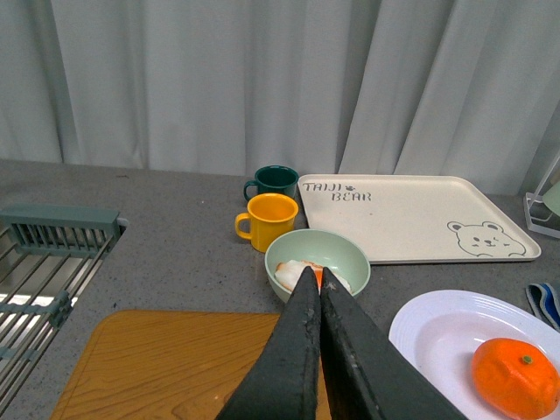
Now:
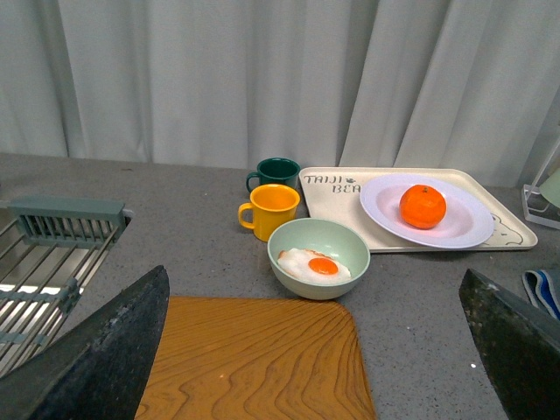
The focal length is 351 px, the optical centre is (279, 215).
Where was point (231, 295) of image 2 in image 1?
[227, 309]
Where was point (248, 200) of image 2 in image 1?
[245, 210]
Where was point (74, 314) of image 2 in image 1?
[65, 330]
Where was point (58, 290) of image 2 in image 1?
[50, 301]
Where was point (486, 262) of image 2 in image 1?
[488, 274]
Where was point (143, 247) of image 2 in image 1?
[137, 258]
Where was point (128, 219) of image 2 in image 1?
[122, 228]
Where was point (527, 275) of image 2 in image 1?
[530, 288]
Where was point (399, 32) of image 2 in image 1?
[400, 38]
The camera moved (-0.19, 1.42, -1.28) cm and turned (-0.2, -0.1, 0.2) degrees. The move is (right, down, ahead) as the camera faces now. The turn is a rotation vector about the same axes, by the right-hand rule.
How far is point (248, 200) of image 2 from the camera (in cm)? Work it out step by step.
Match in image 1: (245, 210)
Lens distortion: small
With the camera's turn undone = (245, 210) rotated by (0.2, 0.1, -0.2) degrees = (246, 209)
Shift in y = 209 − 200 = 9 px, too small to triangulate
Depth by eye ≈ 65.4 cm
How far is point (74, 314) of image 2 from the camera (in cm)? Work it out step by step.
Match in image 1: (65, 330)
Lens distortion: small
With the camera's turn undone = (65, 330) rotated by (0.2, 0.1, -0.2) degrees = (66, 329)
Shift in y = 329 − 314 = 15 px
Pixels from centre = 329 − 215 = 114 px
Depth = (focal length × move down − pixels from centre × move ahead) ÷ shift = (351 × 1.42 − 114 × (-1.28)) ÷ 15 = (498.42 − (-145.92)) ÷ 15 = 644.34 ÷ 15 = 43.0 cm
